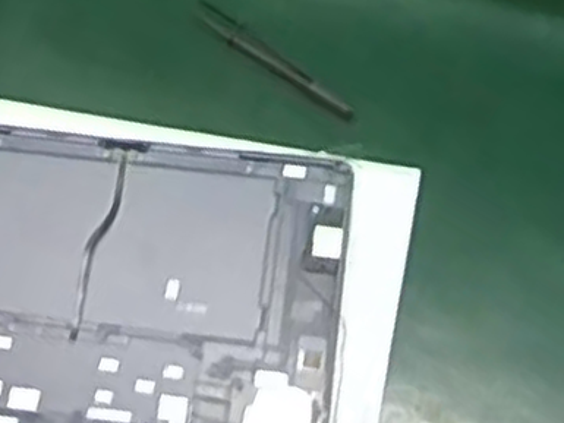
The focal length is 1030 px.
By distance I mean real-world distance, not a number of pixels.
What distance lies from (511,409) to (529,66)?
18.9cm

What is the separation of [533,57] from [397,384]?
0.652 feet

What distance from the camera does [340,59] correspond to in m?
0.58

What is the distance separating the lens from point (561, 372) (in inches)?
20.99

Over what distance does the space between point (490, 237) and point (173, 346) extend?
17.8cm

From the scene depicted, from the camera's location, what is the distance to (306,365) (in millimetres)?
533

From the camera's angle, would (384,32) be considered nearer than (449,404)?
No

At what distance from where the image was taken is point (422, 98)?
576 mm

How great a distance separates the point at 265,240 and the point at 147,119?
0.331 ft

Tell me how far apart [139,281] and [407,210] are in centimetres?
15.0

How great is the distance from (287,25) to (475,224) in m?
0.15

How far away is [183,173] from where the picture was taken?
22.19 inches

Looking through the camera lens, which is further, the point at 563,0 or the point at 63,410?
the point at 563,0

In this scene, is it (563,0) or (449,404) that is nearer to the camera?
(449,404)

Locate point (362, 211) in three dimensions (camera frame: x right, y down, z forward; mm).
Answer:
(44, 0, 559)

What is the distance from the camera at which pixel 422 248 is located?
0.55m

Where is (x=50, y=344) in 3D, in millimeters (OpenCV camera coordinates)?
(-122, 70, 537)

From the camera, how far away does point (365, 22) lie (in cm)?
58.9

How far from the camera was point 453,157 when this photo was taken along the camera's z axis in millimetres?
566

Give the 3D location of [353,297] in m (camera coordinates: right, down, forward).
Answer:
(0.038, 0.046, 0.543)

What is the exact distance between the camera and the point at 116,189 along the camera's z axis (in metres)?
0.56
